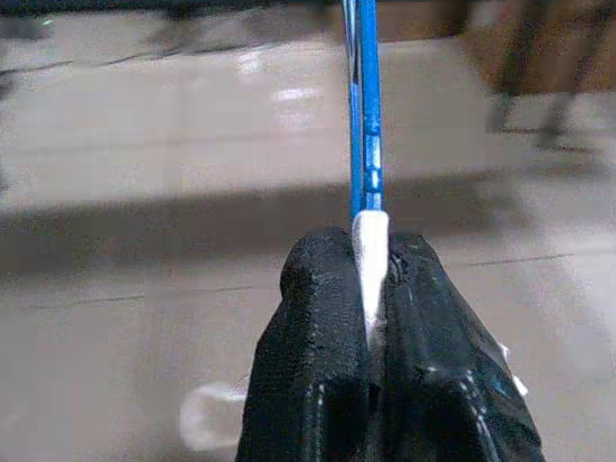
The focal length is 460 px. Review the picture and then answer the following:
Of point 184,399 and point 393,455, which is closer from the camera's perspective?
point 393,455

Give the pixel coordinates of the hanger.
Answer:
(361, 83)

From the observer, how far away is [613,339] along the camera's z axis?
0.882 meters

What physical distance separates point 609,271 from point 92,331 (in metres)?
1.102

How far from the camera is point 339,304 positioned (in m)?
0.066

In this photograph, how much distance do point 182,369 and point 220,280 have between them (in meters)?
0.197

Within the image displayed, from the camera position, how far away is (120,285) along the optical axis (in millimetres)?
965

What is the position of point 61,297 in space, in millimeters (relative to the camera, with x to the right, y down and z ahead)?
(-503, 136, 946)

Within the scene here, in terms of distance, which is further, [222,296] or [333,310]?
[222,296]

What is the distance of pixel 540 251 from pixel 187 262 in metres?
0.796

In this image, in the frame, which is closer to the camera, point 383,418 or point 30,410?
point 383,418

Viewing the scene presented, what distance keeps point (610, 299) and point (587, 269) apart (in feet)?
0.264

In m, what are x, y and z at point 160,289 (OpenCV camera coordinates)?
(-0.305, 0.123, 0.957)

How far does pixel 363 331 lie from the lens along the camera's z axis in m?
0.065

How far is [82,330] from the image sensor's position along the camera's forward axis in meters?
0.905

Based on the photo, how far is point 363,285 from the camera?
73 millimetres

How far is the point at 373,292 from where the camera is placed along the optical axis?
7.3 centimetres

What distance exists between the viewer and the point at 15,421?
2.675 ft
